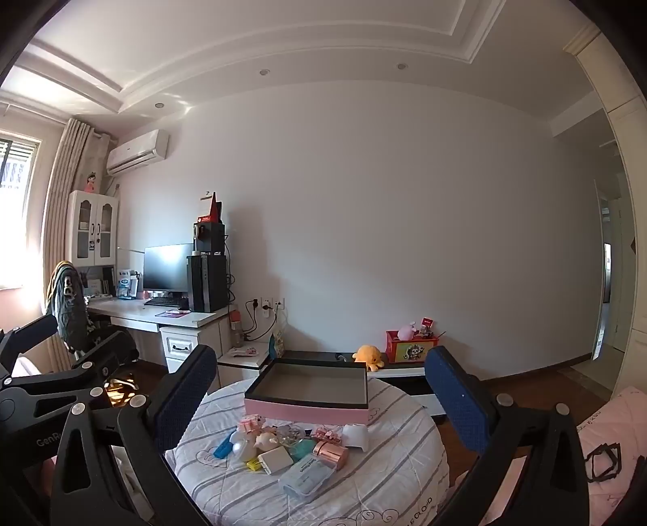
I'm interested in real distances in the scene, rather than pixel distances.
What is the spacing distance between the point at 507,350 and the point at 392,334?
1127 mm

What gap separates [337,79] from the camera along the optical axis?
161.7 cm

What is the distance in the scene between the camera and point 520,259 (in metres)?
1.565

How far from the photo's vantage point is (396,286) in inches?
66.19

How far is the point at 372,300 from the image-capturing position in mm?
1700

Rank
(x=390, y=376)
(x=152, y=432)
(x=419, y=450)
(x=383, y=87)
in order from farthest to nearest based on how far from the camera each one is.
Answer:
1. (x=383, y=87)
2. (x=390, y=376)
3. (x=419, y=450)
4. (x=152, y=432)

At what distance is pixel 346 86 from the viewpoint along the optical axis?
1.636 m

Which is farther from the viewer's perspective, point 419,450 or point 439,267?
point 439,267

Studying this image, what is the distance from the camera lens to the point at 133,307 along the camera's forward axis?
1542mm

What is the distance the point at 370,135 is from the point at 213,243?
1386 mm

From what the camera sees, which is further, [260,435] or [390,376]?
[390,376]

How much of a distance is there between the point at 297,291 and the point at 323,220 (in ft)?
1.723

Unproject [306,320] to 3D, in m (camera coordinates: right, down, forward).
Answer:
(-0.089, 0.305, 1.748)

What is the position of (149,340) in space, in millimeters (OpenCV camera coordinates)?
(-1652, 612, 1963)

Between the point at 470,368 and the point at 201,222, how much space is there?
7.484 feet

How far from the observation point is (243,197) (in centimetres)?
175.8

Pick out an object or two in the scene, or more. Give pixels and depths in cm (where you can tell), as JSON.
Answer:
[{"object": "striped quilt", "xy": [384, 478], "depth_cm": 30.5}, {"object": "rose-gold case", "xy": [332, 453], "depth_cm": 34.7}, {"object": "red box", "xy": [411, 350], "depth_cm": 148.0}, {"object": "white charger block", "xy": [275, 459], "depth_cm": 34.1}, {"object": "pale blue flat pack", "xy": [307, 478], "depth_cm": 29.4}, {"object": "orange plush toy", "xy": [368, 356]}]

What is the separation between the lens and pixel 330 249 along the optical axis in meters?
1.713
